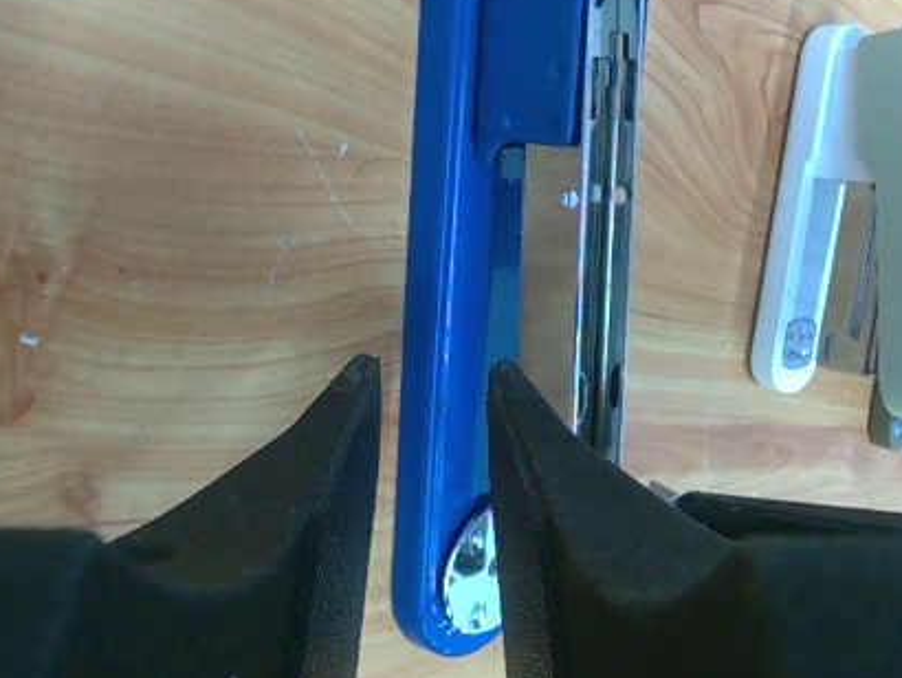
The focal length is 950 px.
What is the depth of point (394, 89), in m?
0.168
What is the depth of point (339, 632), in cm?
8.8
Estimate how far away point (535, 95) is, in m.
0.160
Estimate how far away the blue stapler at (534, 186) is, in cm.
16.9
